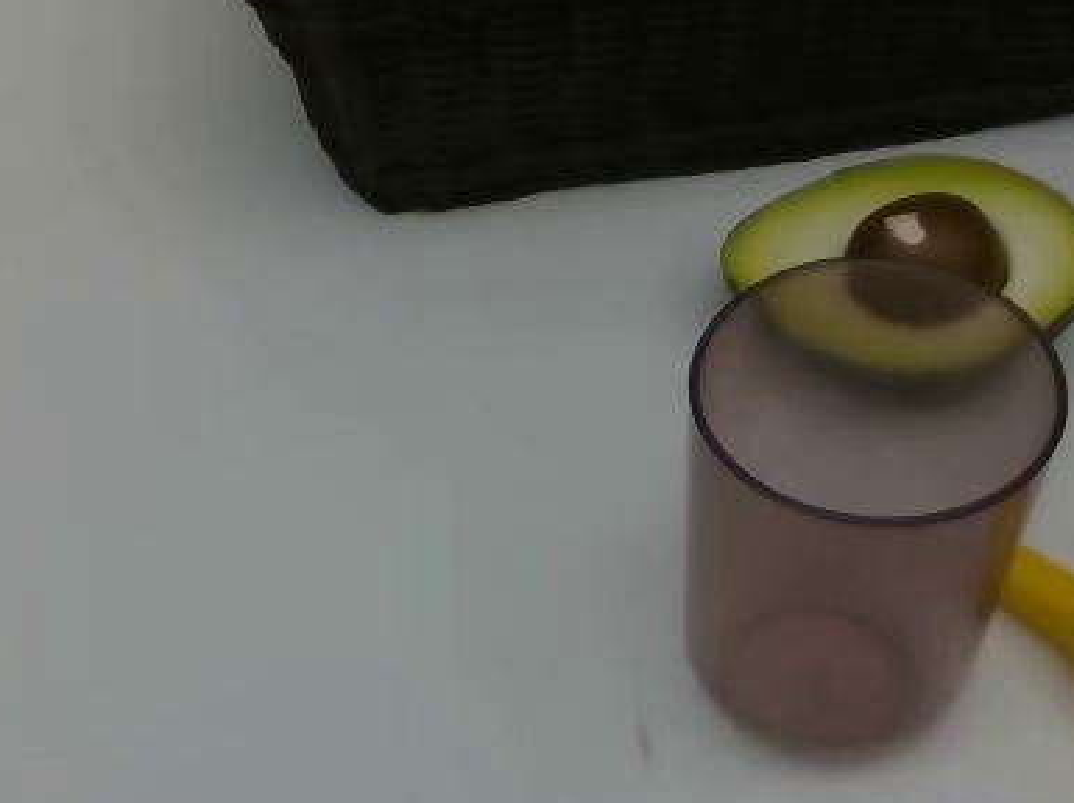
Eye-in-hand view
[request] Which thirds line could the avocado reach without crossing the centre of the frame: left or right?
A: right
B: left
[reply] A
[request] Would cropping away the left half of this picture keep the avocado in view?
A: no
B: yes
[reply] B
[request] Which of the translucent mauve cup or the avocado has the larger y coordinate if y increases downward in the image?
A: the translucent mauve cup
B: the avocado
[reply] A
